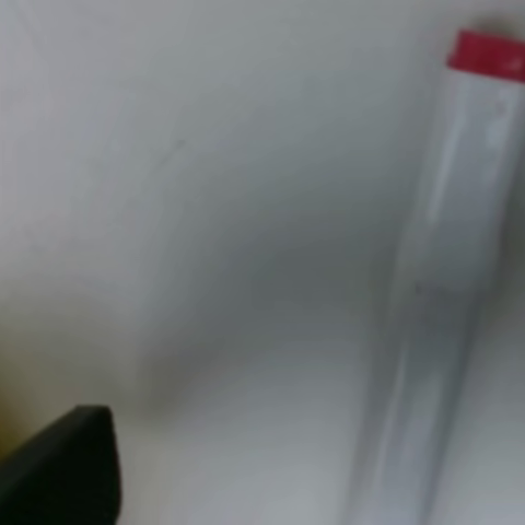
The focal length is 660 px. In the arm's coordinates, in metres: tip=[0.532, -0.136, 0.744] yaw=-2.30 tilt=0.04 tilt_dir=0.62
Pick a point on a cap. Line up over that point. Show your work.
Cap: at (506, 59)
Where the gripper would land: (372, 382)
Offset right in the picture ≈ 0.021 m
Offset up in the picture ≈ 0.063 m
Picture right, in the arm's axes = (cos(yaw), sin(yaw)) = (cos(-2.30), sin(-2.30)) = (-0.666, -0.746)
Picture up, in the arm's axes = (-sin(yaw), cos(yaw)) = (0.746, -0.666)
Move = offset right × picture right + offset up × picture up = 0.021 × (-0.666, -0.746) + 0.063 × (0.746, -0.666) = (0.033, -0.058) m
Target = tip + move = (0.532, -0.136) + (0.033, -0.058) = (0.565, -0.194) m
Length of the move = √(0.033² + (-0.058)²) = 0.067 m
Lined up before the move (within 0.02 m)? 0.067 ≥ 0.02, so no
